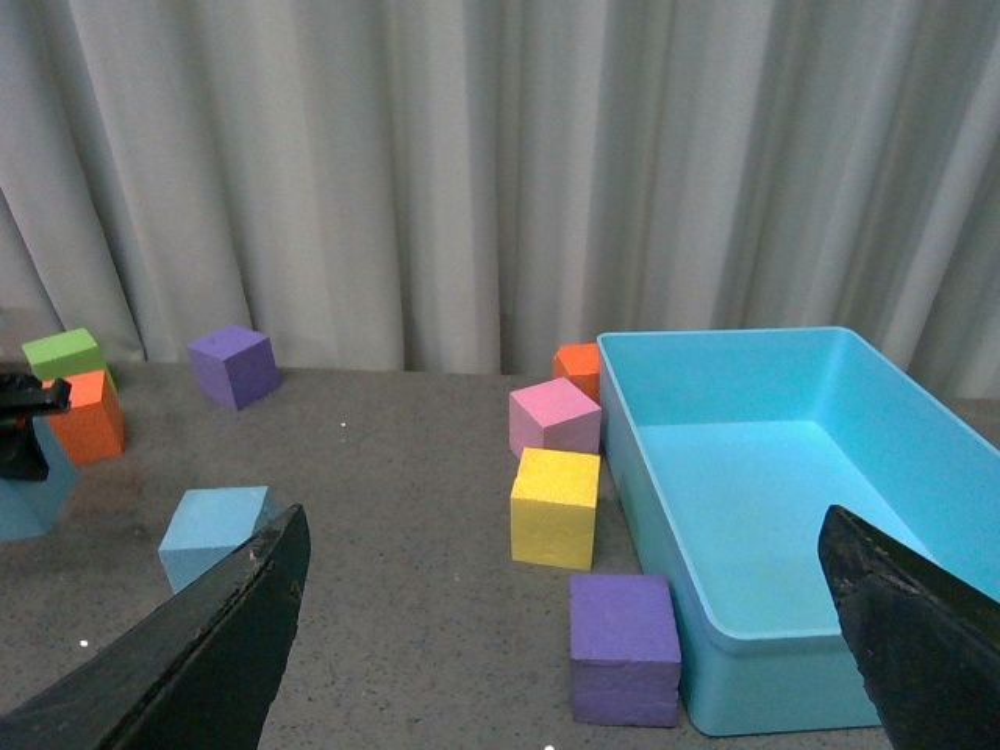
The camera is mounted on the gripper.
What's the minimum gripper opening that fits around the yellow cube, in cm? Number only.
5.8
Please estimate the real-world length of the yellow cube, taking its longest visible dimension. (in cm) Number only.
8.4
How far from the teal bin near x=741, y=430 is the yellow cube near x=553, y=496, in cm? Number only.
26.6
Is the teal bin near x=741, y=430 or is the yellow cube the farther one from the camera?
teal bin
